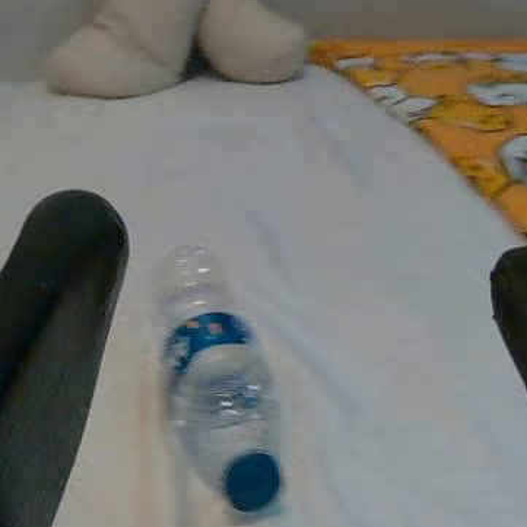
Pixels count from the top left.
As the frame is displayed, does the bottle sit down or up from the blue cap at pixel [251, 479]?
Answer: up
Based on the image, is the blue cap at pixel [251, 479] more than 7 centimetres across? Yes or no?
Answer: no
